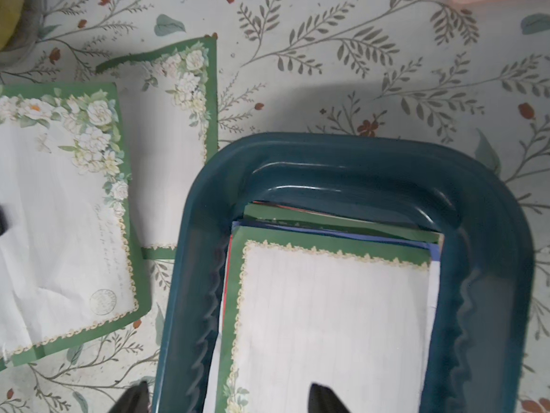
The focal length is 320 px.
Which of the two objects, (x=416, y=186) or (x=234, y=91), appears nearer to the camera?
(x=416, y=186)

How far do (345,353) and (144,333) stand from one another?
0.161 metres

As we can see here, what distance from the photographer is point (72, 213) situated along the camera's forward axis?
0.633 ft

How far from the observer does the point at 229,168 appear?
18.5 centimetres

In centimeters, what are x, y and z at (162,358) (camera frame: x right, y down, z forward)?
(-6.6, 8.3, 17.3)

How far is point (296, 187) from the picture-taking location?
21.9 cm

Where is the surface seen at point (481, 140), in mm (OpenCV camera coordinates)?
(123, -37, 215)

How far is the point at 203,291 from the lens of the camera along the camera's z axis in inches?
7.84

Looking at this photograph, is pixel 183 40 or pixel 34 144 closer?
pixel 34 144

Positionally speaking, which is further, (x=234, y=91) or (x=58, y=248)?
(x=234, y=91)

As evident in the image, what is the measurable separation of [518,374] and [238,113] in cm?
21.3

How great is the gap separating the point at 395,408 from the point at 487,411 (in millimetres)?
54

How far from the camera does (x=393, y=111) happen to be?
22.7 centimetres

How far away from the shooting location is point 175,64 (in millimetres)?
265

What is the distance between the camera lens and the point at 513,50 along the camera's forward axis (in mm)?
217

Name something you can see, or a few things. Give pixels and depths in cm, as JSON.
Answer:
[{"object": "storage box", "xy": [477, 289], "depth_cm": 17.5}]

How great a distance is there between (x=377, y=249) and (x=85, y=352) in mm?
260

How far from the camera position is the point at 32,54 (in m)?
0.305
